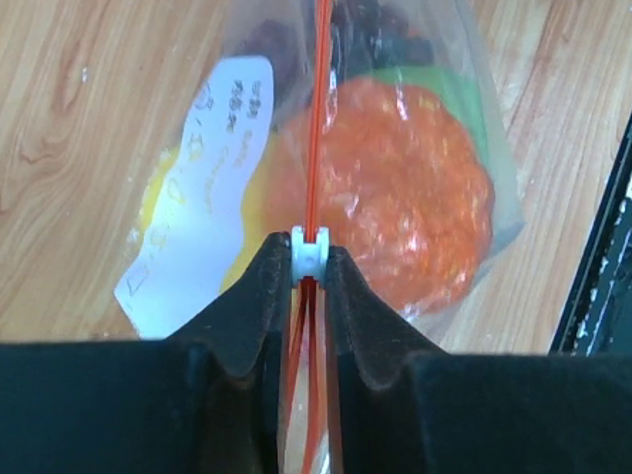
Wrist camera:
Current distance from fingertips to the white printed label?
=> roughly 5.0 centimeters
